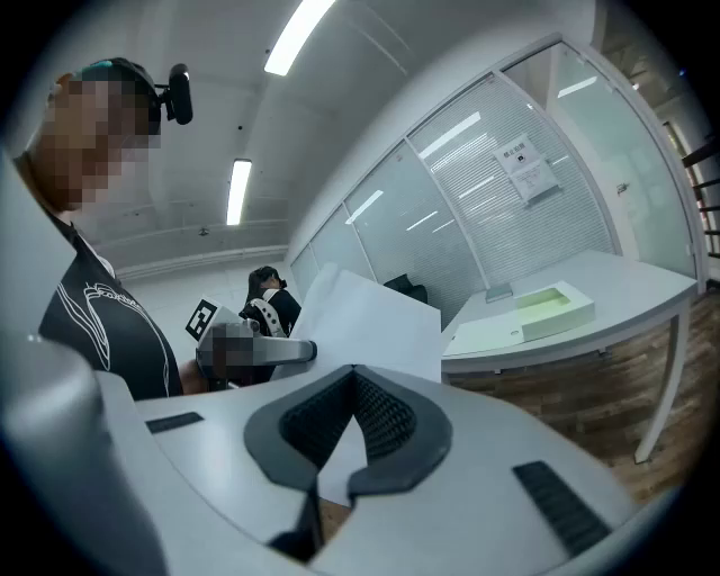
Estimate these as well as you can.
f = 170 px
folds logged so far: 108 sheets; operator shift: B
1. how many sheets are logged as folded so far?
108 sheets have been logged so far.
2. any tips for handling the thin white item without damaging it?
Pinch it lightly near an edge and move slowly so it doesn't crease or tear.
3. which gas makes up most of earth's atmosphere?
Nitrogen makes up most of it, at about 78 percent.
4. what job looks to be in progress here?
Someone seems to be handling a large white sheet with hand-held grippers, perhaps to fold or move it.
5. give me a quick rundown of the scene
A person wearing a head-mounted camera works with grippers and a white sheet in an office with glass partitions, with a pale green open box on a white table and another person in the background.
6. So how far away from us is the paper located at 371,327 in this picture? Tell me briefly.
19.6 centimeters or so.
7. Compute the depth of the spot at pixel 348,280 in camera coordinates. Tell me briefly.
Close to 23.0 centimeters.
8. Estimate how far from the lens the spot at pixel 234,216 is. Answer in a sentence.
It's 195.1 centimeters away.
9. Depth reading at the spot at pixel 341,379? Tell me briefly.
9.2 centimeters, roughly.
